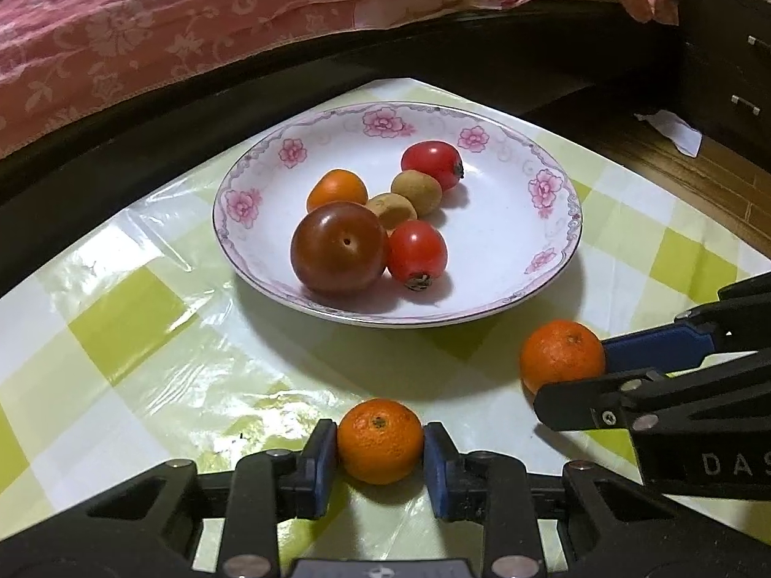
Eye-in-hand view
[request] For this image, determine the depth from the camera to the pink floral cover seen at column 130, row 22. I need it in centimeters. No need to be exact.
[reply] around 20 cm
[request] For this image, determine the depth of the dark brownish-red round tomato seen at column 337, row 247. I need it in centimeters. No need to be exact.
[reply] around 17 cm
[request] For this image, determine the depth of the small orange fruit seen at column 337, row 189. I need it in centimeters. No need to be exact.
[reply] around 22 cm
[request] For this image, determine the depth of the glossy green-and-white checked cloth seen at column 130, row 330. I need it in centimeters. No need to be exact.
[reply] around 20 cm
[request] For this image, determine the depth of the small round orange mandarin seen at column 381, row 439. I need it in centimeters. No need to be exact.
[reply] around 14 cm
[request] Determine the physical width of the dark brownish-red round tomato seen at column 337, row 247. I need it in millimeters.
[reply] around 39 mm
